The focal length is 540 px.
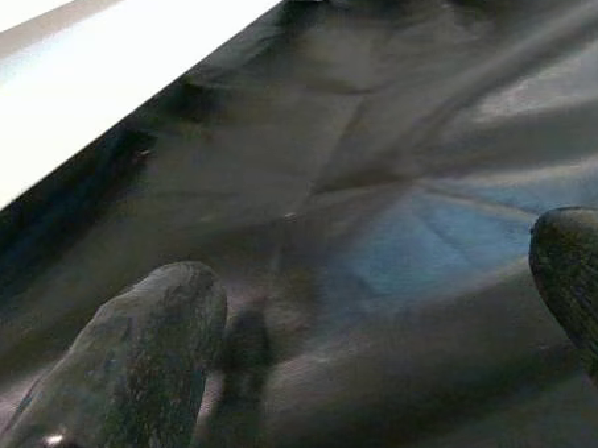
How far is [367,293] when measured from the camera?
137mm

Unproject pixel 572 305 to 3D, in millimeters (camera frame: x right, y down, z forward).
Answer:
(45, 13, 87)

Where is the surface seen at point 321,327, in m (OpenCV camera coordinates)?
(0.006, 0.025, 0.134)

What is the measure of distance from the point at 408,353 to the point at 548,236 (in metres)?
0.048

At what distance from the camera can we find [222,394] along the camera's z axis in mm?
126

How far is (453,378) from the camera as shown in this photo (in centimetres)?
12.3

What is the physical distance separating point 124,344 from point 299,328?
7.0cm

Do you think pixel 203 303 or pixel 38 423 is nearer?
pixel 38 423

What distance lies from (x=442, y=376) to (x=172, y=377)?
2.76 inches

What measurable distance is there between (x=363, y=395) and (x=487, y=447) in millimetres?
28

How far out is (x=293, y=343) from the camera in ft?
0.438

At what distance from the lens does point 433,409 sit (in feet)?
0.395

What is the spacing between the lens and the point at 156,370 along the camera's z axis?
7.2cm

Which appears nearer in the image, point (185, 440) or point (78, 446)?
point (78, 446)

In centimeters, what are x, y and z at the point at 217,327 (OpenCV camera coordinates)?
(-1.4, 1.8, 9.6)

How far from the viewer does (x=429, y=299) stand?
133 millimetres

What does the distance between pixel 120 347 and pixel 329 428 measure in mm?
66

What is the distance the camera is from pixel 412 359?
126 mm

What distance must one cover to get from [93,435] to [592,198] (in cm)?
12.9

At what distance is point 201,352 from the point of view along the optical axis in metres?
0.087
